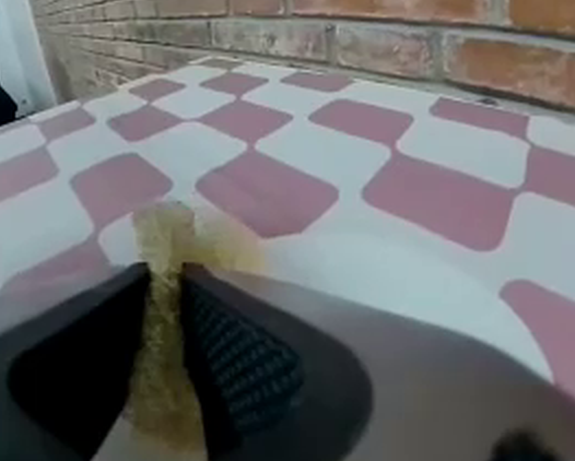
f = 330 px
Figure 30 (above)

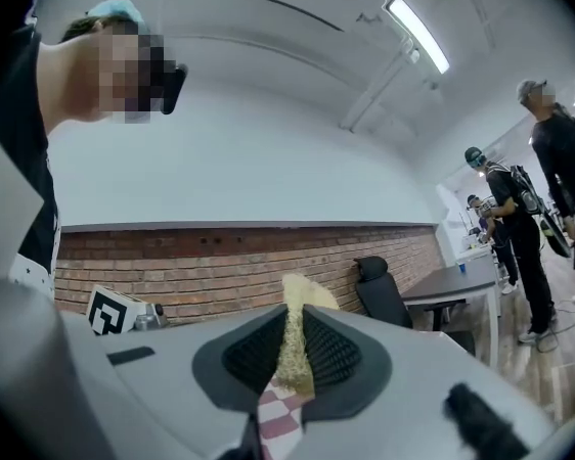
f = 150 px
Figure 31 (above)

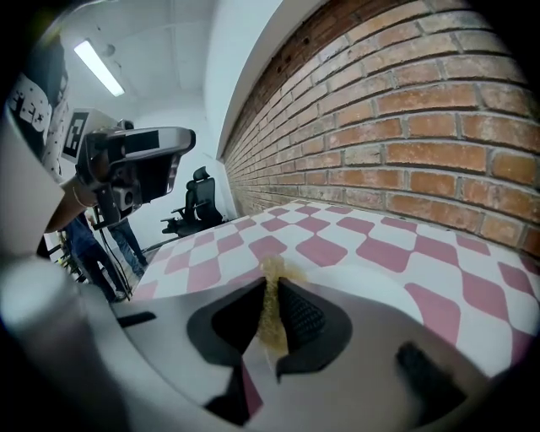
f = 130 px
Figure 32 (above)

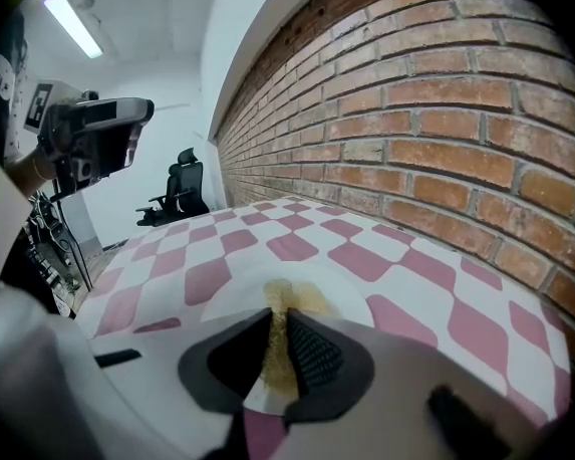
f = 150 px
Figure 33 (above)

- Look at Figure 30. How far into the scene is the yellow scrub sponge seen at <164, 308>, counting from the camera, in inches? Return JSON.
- {"estimate_in": 4.5}
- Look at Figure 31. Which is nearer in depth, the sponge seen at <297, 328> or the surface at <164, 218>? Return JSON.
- {"estimate": "sponge seen at <297, 328>"}
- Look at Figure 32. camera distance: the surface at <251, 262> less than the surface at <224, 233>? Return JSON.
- {"estimate": true}
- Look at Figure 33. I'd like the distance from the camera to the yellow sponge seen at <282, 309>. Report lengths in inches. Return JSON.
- {"estimate_in": 4.3}
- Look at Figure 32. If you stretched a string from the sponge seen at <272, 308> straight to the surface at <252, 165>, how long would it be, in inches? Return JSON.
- {"estimate_in": 42.4}
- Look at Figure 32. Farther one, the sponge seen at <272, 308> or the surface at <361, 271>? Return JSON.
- {"estimate": "surface at <361, 271>"}
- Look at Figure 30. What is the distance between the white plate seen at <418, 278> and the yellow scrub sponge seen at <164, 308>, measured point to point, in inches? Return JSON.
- {"estimate_in": 4.3}
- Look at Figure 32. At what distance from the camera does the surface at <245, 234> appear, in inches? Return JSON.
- {"estimate_in": 13.4}
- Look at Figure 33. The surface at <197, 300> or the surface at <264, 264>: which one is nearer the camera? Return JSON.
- {"estimate": "surface at <197, 300>"}
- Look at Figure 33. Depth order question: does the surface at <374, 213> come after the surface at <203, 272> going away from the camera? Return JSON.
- {"estimate": true}
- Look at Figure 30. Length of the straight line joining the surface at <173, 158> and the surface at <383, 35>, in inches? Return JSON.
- {"estimate_in": 10.2}
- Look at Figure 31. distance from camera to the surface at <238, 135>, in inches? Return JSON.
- {"estimate_in": 39.7}
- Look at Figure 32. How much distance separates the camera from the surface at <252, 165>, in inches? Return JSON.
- {"estimate_in": 40.6}
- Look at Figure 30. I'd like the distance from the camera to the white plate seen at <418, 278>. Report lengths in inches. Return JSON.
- {"estimate_in": 6.3}
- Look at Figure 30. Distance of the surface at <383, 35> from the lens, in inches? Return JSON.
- {"estimate_in": 12.8}
